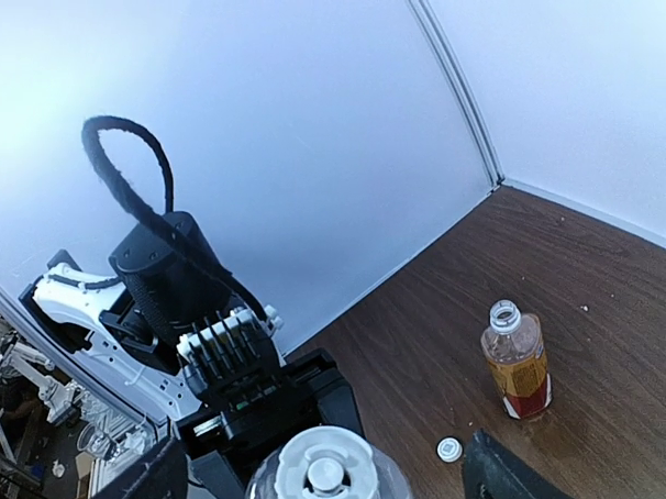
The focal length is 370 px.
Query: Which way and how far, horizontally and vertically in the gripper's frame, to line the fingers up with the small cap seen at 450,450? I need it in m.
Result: 0.162 meters right; 0.297 meters down
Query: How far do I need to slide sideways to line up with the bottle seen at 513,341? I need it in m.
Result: 0.187 meters right
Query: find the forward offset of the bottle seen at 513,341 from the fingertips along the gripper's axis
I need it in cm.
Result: Roughly 20.6 centimeters
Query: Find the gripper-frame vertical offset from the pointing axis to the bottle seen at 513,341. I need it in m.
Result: 0.115 meters down
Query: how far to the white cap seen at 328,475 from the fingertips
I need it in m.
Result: Roughly 0.005 meters
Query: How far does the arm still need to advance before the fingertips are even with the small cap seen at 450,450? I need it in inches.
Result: Roughly 8.7 inches
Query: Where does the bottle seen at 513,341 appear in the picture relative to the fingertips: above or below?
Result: Above
